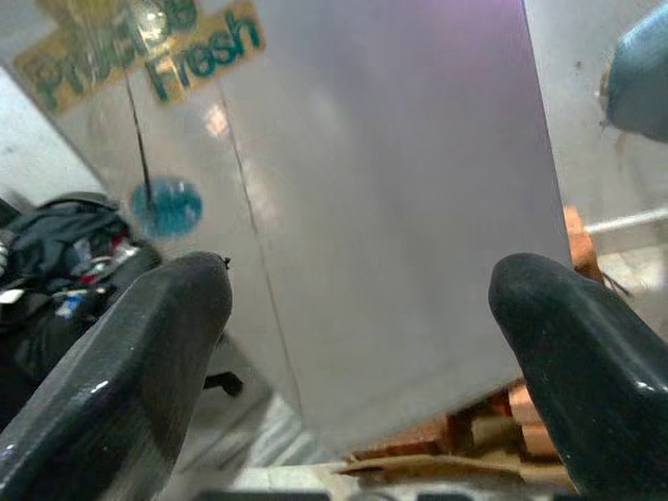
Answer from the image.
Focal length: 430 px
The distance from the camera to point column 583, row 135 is 34.0 in.
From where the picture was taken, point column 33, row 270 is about 36.5 in away.
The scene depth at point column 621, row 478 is 2.5 in.
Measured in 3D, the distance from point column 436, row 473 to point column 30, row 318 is 34.6 in.
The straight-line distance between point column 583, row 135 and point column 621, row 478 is 38.3 in.
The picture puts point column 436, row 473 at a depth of 33.6 in.
